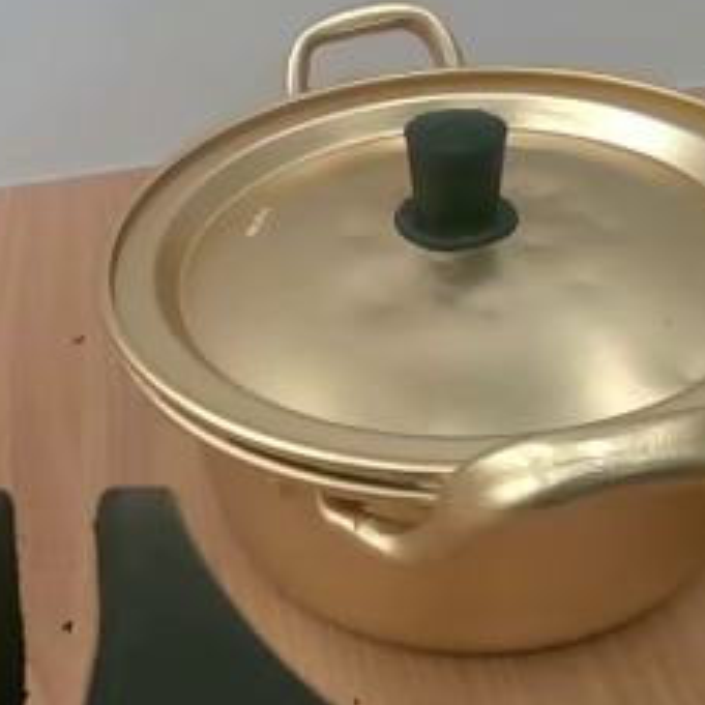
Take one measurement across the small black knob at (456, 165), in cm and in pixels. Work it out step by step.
Actual size ≈ 3.1 cm
Endpoints: (456, 110), (456, 250)
Apparent size = 250 - 110 = 140 px
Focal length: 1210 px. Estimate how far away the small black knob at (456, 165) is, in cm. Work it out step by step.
Depth = focal length * actual size / apparent size = 1210 * 3.1 / 140 = 26.8 cm
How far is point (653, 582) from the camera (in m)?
0.258
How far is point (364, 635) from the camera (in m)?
0.282
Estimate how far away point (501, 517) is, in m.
0.194
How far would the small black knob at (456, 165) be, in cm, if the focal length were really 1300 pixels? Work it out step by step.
Depth = focal length * actual size / apparent size = 1300 * 3.1 / 140 = 28.8 cm
